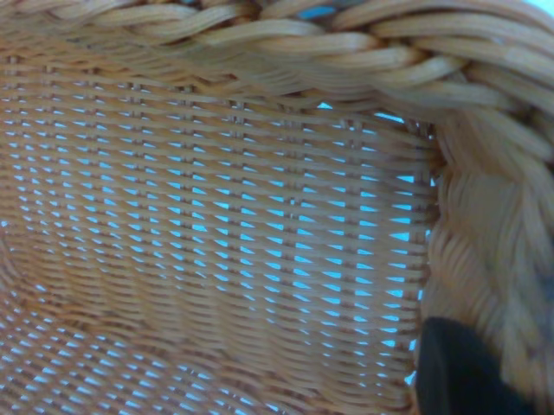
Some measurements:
0.05 meters: is point [461, 386] farther than that from the camera?
Answer:
yep
What's the distance from my viewpoint to point [454, 400]?
Answer:
About 0.089 meters from the camera.
